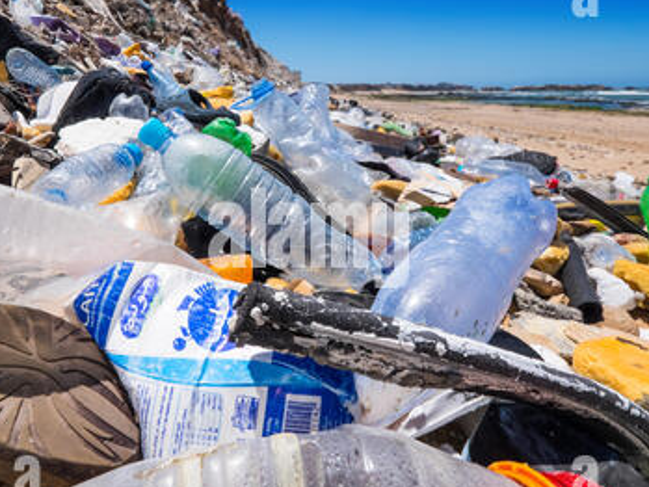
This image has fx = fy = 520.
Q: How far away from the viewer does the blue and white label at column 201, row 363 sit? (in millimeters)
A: 296 millimeters
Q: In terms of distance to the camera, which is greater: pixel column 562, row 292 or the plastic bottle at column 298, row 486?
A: pixel column 562, row 292
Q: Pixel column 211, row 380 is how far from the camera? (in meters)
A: 0.291 meters
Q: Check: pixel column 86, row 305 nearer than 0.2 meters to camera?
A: no
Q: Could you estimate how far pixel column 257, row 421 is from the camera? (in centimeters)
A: 28.4 centimeters
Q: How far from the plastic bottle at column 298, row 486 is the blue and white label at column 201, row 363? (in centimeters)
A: 10.7 centimeters
